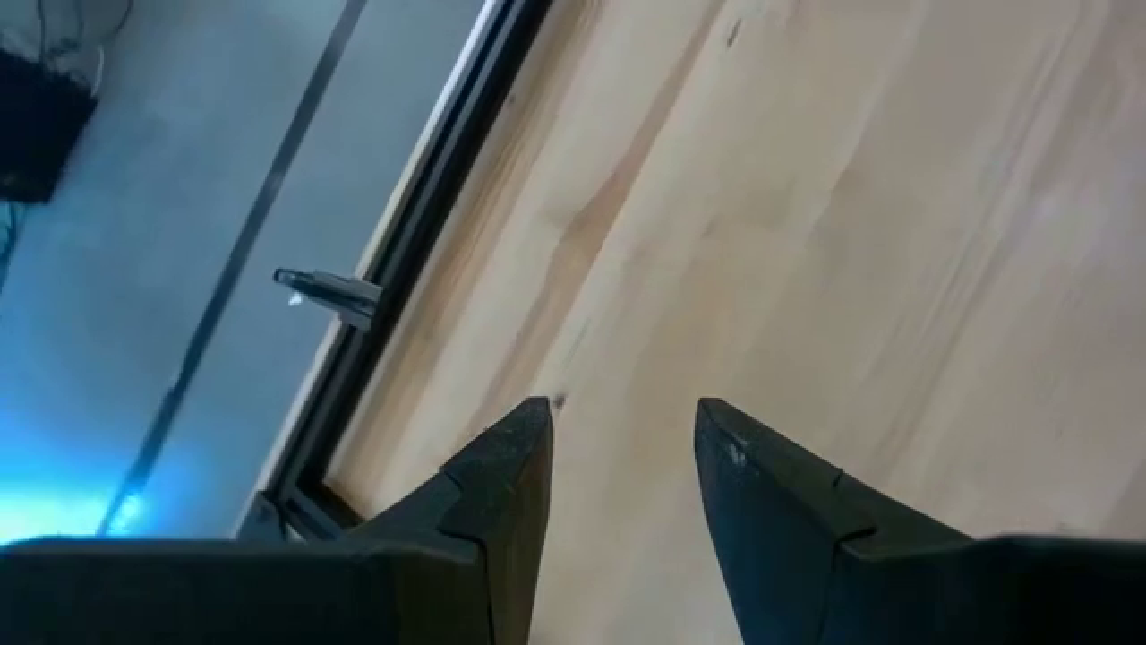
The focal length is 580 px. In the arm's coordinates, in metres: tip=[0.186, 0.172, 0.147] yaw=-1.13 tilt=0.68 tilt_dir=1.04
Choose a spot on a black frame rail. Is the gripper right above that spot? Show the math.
Black frame rail: at (299, 507)
Spot straight below the gripper: (755, 437)
Gap right in the image ~ -0.243 m
Gap up in the image ~ -0.038 m
Image right, in the arm's axes = (cos(yaw), sin(yaw)) = (cos(-1.13), sin(-1.13)) = (0.427, -0.904)
Image up, in the arm's axes = (-sin(yaw), cos(yaw)) = (0.904, 0.427)
Move = gap right * image right + gap up * image up = -0.243 * (0.427, -0.904) + (-0.038) * (0.904, 0.427) = (-0.138, 0.203) m
Goal = tip + move = (0.186, 0.172) + (-0.138, 0.203) = (0.048, 0.375) m
Distance to move = sqrt((-0.138)**2 + 0.203**2) = 0.245 m
Lined up (within 0.02 m)? 0.245 >= 0.02, so no
